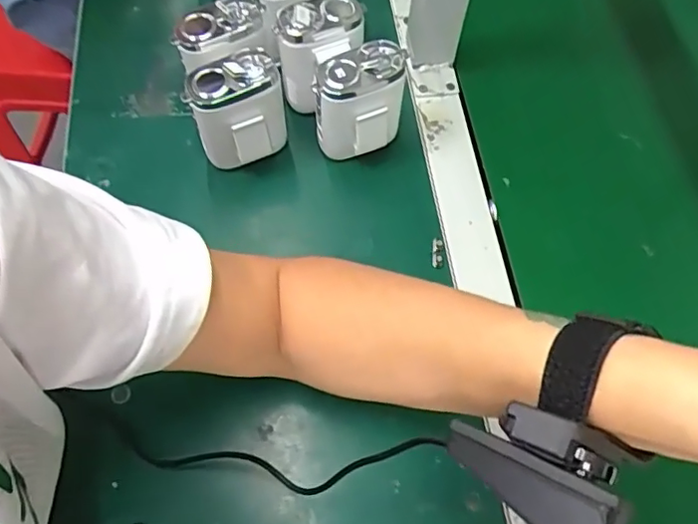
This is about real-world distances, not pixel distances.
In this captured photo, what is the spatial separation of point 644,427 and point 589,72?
45.0cm

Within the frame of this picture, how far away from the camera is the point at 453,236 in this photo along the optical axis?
0.45 metres

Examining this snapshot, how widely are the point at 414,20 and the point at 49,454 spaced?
0.45 m

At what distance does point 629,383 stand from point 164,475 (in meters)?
0.29

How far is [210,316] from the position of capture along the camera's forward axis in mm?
319

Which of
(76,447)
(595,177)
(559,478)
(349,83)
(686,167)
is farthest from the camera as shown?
(686,167)

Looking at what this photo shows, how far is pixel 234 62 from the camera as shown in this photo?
0.41 meters

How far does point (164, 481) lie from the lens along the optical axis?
0.37 m

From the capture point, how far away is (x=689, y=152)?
0.71 metres

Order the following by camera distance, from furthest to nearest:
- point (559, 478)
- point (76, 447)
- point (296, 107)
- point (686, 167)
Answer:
1. point (686, 167)
2. point (296, 107)
3. point (76, 447)
4. point (559, 478)

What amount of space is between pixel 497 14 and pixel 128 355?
0.40m

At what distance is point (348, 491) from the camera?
0.37 m

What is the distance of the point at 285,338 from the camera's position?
0.32 m

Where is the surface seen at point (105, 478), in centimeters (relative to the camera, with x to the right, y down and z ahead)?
(-15.4, 13.7, 36.5)

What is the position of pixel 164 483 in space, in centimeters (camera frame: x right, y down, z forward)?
(-11.8, 14.2, 37.0)

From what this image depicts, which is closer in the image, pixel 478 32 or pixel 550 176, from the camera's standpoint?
pixel 478 32

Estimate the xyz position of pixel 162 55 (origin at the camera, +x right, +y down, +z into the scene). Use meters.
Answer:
(-0.167, -0.186, 0.519)

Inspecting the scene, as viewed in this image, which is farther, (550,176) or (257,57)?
(550,176)

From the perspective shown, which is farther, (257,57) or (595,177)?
(595,177)

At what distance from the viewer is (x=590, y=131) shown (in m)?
0.61

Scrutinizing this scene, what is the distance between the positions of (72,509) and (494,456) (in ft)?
0.90

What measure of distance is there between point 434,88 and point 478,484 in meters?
0.33

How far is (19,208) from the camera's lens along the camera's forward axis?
21.9 cm
